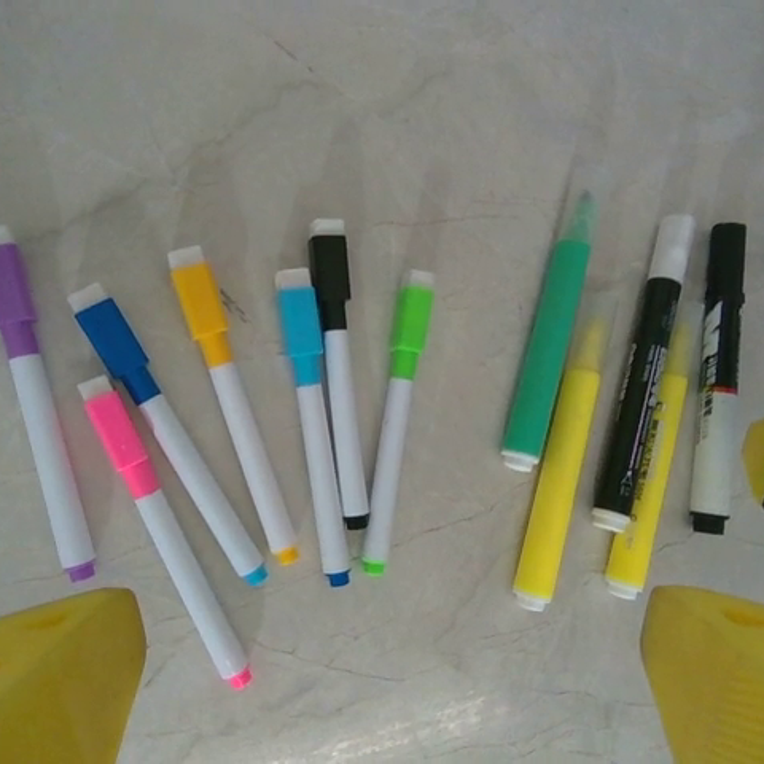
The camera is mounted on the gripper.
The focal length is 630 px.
Prompt: Suppose someone pokes the green highlighter at pixel (540, 378) so it slides right in the picture; does it go away from the centre or toward the centre of the frame?
Response: Away from the centre.

Prompt: Suppose two copies of the black marker at pixel (639, 397) slid sideways at the same speed in opposite directions. Which way, left or right, is the one that exits the photo last going?
Response: Left.

